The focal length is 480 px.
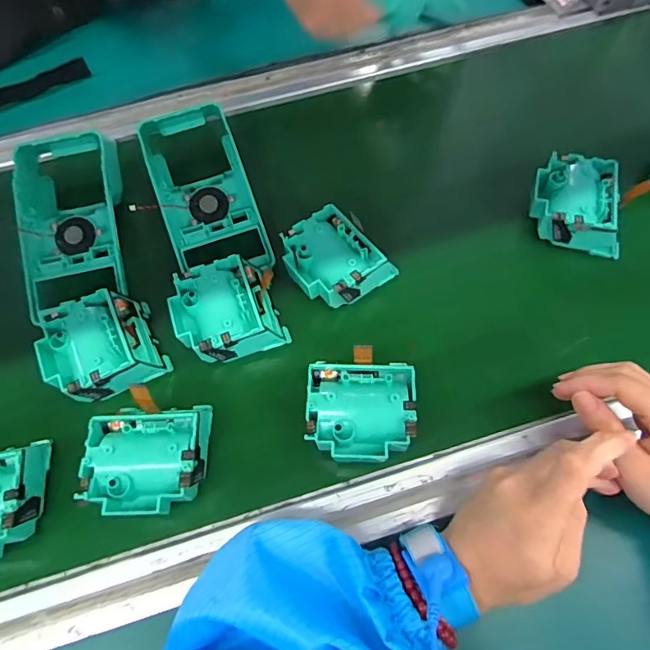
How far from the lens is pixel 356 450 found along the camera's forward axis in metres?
0.32

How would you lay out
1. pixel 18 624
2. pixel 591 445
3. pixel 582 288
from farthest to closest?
pixel 582 288 → pixel 18 624 → pixel 591 445

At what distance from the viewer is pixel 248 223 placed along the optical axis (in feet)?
1.41

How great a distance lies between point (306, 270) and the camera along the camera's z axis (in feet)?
1.30

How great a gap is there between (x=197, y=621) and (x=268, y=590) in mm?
42

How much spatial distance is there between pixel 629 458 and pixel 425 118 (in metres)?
0.37

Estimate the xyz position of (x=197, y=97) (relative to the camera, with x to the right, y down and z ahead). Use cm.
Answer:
(-13.8, -24.7, 52.8)

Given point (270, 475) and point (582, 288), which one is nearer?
point (270, 475)

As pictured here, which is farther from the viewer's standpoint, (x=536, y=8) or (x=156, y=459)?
(x=536, y=8)

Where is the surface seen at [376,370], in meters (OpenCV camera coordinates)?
(0.037, 0.033, 0.342)

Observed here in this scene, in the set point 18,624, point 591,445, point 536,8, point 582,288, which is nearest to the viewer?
point 591,445

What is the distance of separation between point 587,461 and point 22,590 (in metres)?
0.36

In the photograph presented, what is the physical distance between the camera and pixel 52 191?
471 millimetres

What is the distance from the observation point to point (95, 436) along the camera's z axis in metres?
0.33

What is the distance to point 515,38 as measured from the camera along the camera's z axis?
1.811 ft

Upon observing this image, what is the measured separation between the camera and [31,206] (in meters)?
0.43

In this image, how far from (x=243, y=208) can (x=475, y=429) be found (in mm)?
271

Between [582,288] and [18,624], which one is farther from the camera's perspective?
[582,288]

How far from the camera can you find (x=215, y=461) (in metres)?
0.35

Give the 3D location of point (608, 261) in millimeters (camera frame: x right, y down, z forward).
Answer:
(242, -54, 409)

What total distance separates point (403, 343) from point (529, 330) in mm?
103

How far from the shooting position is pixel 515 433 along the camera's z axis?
34.8 centimetres

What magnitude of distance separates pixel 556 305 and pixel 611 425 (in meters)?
0.14
